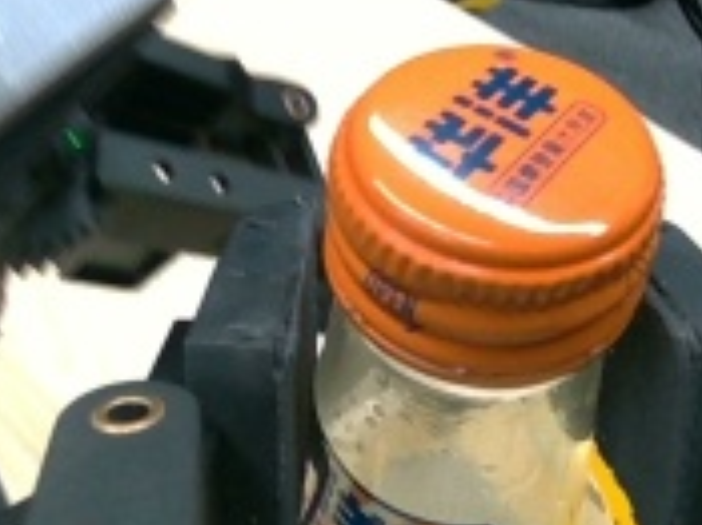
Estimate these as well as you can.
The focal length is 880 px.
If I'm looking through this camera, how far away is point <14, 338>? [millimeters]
401 millimeters
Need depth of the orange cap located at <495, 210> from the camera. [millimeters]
66 millimeters
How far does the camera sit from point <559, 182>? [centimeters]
6.8 centimeters
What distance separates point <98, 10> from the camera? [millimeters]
90 millimeters
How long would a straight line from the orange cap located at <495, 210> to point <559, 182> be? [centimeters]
0.6 centimeters
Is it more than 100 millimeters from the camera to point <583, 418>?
Nope
